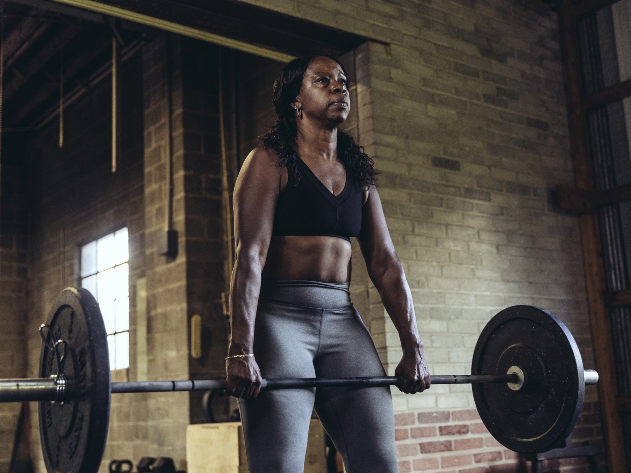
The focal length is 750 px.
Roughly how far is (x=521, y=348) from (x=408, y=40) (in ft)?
8.63

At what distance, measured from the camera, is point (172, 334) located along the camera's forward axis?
5.94 m

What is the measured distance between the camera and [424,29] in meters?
4.73

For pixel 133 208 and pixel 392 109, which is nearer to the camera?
pixel 392 109

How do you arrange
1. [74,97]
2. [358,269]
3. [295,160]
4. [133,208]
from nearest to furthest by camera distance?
[295,160], [358,269], [133,208], [74,97]

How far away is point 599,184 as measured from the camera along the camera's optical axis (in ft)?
17.6

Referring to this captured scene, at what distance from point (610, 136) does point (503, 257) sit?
1.33m

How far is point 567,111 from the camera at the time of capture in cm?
552

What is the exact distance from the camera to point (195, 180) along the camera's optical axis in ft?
19.9

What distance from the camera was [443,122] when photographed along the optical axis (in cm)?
471

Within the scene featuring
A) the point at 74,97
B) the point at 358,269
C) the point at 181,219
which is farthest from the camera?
the point at 74,97

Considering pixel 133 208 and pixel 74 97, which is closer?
pixel 133 208

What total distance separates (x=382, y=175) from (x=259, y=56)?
2.22 meters

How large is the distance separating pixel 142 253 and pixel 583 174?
384 centimetres

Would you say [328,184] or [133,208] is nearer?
[328,184]

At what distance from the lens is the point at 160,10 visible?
394 cm

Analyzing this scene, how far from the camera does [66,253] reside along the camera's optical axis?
28.3 ft

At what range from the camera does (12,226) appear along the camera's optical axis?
9827 millimetres

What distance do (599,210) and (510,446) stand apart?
328cm

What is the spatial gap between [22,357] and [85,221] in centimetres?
245

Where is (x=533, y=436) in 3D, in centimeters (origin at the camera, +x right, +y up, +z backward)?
(72, -66, -246)

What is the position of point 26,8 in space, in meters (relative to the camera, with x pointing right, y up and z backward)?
(-2.62, 2.07, -6.84)

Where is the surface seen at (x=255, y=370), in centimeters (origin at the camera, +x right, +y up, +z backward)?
(-15, -33, -187)
